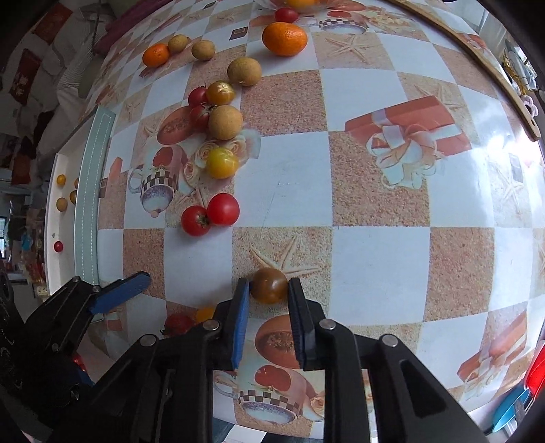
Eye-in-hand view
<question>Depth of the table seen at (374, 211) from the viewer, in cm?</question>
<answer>It's roughly 11.5 centimeters from the lens.</answer>
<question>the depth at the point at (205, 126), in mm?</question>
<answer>About 143 millimeters.</answer>
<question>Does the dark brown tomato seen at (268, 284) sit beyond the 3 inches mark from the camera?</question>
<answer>Yep</answer>
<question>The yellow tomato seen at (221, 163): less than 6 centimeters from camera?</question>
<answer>Nope</answer>
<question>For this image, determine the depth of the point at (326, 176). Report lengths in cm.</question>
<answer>Looks like 12.5 centimeters.</answer>
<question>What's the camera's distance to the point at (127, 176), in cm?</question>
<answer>Looks like 18.3 centimeters.</answer>
